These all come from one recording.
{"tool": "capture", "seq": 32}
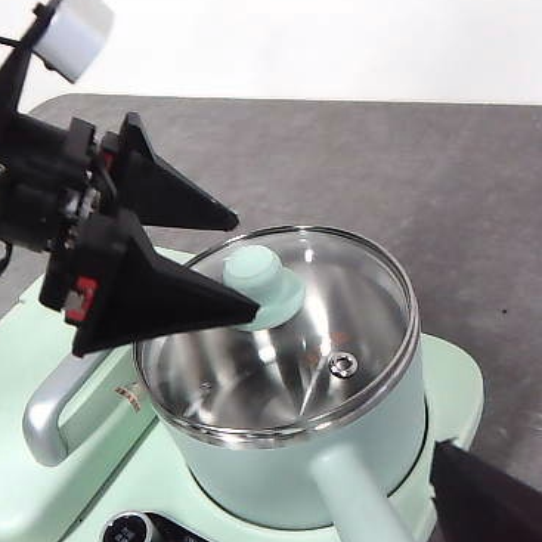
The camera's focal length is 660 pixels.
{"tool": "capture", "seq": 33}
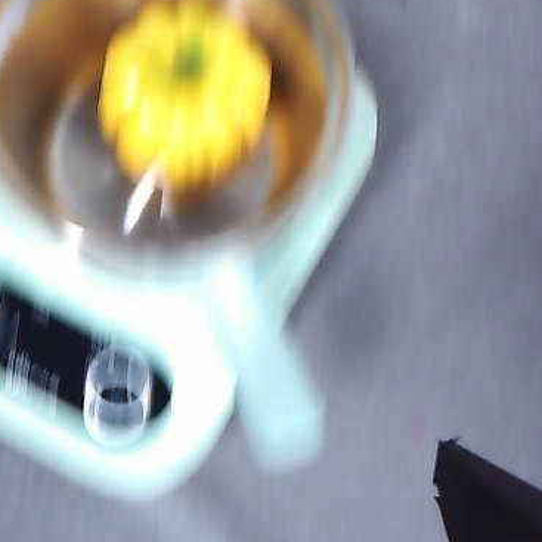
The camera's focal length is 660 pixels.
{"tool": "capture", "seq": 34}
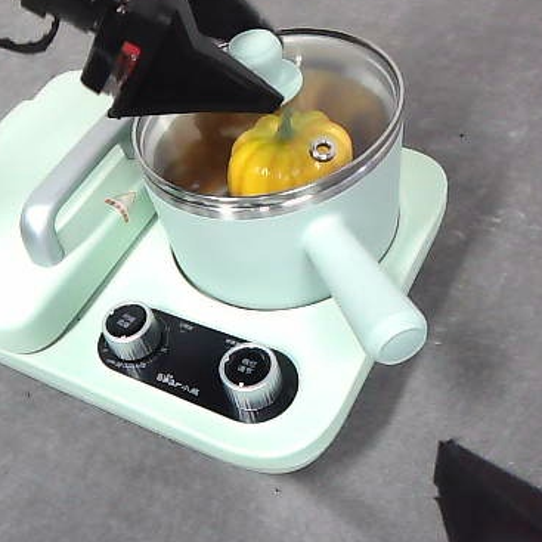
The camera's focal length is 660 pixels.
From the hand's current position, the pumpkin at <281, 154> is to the right.
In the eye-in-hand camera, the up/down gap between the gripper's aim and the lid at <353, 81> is 53 millimeters up.
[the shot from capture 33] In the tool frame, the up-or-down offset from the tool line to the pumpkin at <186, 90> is 54 millimeters up.
